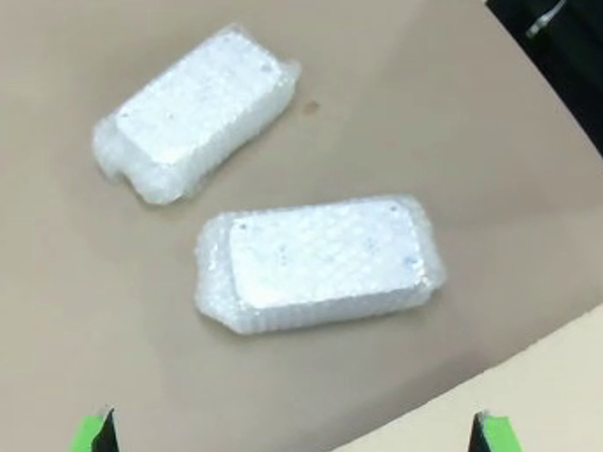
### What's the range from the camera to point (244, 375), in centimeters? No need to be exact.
45

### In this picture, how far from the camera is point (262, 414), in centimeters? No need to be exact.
44

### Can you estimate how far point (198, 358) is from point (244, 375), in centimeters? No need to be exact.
4

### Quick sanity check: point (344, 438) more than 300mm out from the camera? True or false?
true

